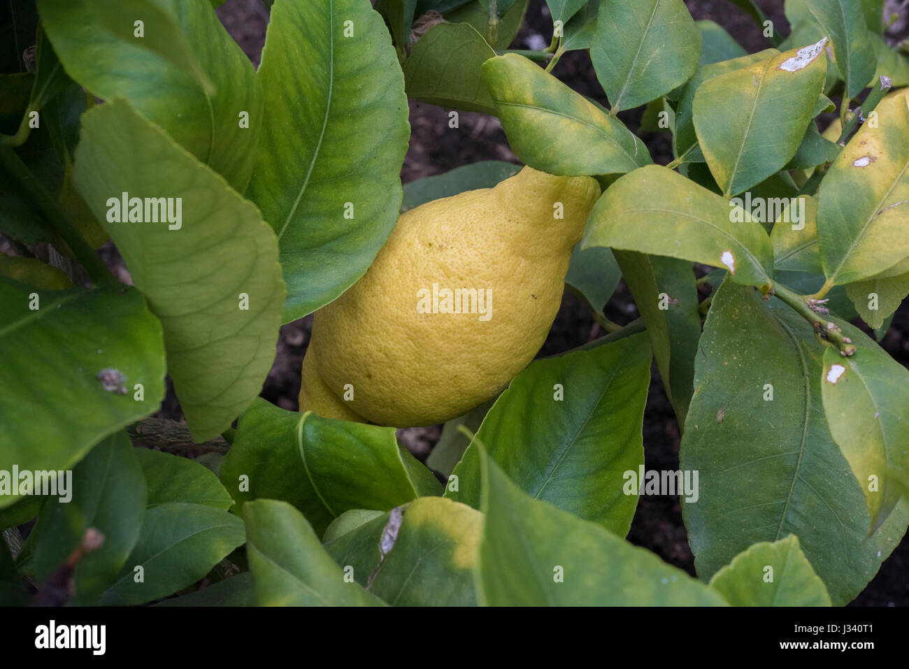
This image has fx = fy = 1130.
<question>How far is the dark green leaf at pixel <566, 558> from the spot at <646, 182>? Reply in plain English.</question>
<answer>The distance from the dark green leaf at pixel <566, 558> to the spot at <646, 182> is 12cm.</answer>
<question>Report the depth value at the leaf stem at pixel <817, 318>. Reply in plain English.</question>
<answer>Seen from the camera, the leaf stem at pixel <817, 318> lies at a depth of 33cm.</answer>
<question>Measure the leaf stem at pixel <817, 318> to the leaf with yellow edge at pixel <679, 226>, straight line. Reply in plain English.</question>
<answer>The actual distance between the leaf stem at pixel <817, 318> and the leaf with yellow edge at pixel <679, 226> is close to 6cm.</answer>
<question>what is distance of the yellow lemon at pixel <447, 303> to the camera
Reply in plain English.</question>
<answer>The estimated depth of the yellow lemon at pixel <447, 303> from the camera is 35cm.</answer>
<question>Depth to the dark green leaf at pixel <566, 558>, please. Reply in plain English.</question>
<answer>Seen from the camera, the dark green leaf at pixel <566, 558> lies at a depth of 25cm.</answer>
